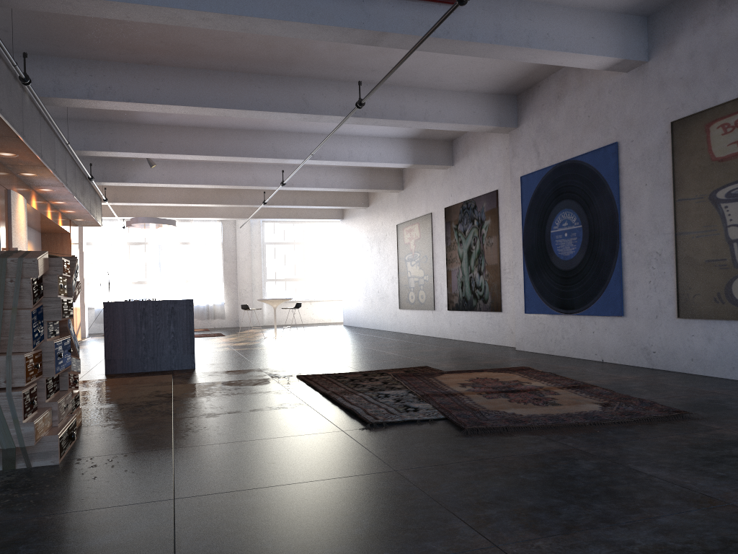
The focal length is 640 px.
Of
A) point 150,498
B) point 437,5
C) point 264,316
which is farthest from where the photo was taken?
point 264,316

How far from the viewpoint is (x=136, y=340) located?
28.1ft

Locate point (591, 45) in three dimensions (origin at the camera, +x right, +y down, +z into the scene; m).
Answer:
(2.12, -2.67, 6.95)

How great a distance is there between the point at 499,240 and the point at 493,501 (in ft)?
27.9

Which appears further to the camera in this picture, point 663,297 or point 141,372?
point 141,372

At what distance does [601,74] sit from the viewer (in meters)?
7.98

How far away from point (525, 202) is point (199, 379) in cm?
539

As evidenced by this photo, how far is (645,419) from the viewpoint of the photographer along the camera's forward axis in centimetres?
446

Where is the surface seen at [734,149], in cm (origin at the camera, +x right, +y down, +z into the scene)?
(324, -136, 613)

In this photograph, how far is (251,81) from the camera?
858 cm

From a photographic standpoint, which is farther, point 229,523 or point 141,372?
point 141,372

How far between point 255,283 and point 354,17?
17329 millimetres

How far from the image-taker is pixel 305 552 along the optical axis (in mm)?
2314

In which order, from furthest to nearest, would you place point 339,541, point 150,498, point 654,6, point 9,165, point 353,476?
point 9,165 → point 654,6 → point 353,476 → point 150,498 → point 339,541

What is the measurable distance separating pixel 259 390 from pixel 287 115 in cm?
420

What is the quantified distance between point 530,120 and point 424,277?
541 cm

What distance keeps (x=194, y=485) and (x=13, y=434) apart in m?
1.11

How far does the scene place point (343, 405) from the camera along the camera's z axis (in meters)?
5.33

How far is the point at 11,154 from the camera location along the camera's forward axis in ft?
24.4

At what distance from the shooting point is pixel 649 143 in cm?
722

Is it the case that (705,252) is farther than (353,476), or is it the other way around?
(705,252)

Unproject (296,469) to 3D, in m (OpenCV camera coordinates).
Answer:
(-0.53, 0.96, 3.43)

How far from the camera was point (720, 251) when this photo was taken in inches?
249
